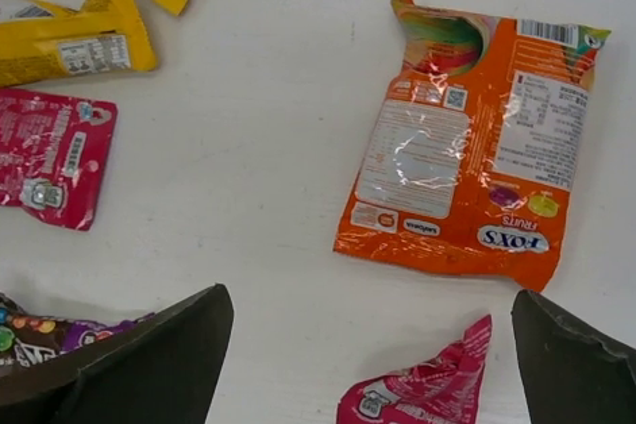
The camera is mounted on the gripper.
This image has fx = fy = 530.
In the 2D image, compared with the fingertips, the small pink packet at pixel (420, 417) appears lower.
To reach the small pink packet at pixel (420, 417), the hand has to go right.
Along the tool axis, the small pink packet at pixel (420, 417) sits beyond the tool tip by 1.3 inches.
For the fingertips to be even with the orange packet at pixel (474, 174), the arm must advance 5.6 inches.
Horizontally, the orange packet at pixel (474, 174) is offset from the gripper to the right.
